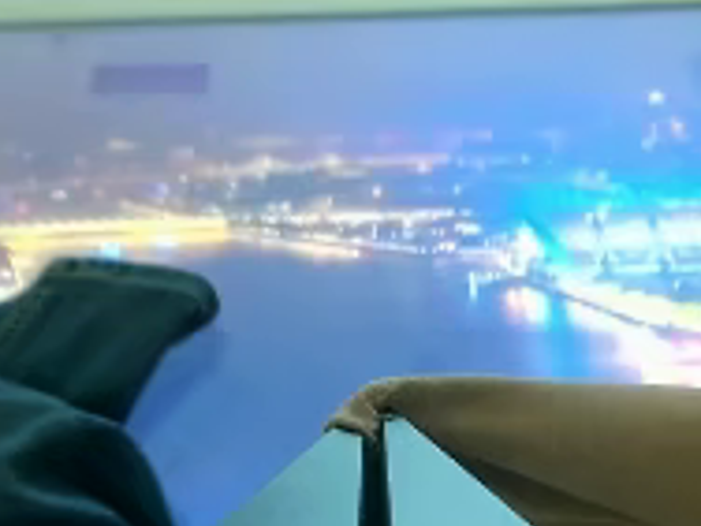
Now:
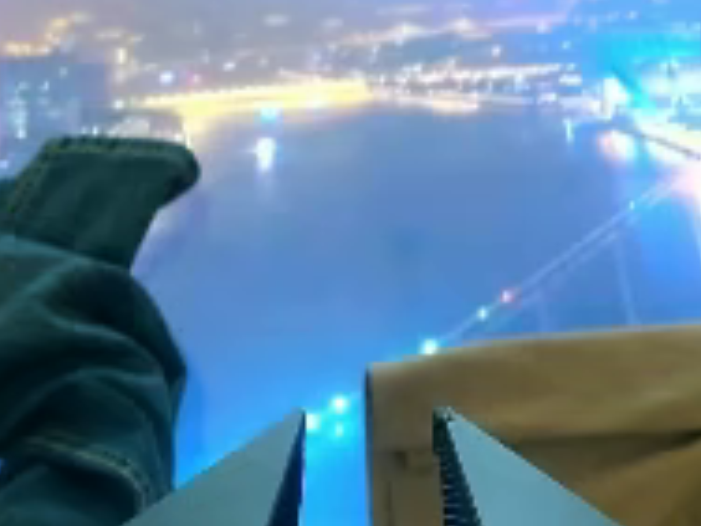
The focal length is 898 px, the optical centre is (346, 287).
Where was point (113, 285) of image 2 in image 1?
[103, 444]
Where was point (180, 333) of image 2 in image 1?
[180, 502]
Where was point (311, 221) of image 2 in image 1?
[343, 374]
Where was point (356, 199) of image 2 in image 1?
[397, 351]
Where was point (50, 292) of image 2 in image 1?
[24, 451]
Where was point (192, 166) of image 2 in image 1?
[210, 299]
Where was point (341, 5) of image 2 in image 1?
[390, 129]
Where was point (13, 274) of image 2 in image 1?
out of view
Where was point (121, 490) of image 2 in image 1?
out of view
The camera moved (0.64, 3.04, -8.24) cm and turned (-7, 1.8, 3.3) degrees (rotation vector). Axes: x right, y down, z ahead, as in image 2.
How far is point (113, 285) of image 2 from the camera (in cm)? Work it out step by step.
Same point in image 1: (103, 444)
Lens distortion: small
Without the rotation = (103, 444) rotated by (7, -1.8, -3.3) degrees = (83, 348)
Shift in y = 348 - 285 = 63 px
Pixels from centre = 348 - 287 = 61 px
Depth = (focal length * move down - pixels from centre * move ahead) / shift = (898 * 3.04 - 61 * (-8.24)) / 63 = (2729.92 - (-502.64)) / 63 = 3232.56 / 63 = 51.3 cm
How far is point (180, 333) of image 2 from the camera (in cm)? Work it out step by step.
Same point in image 1: (180, 502)
Lens distortion: small
Without the rotation = (180, 502) rotated by (7, -1.8, -3.3) degrees = (164, 400)
Shift in y = 400 - 333 = 67 px
Pixels from centre = 400 - 287 = 113 px
Depth = (focal length * move down - pixels from centre * move ahead) / shift = (898 * 3.04 - 113 * (-8.24)) / 67 = (2729.92 - (-931.12)) / 67 = 3661.04 / 67 = 54.6 cm
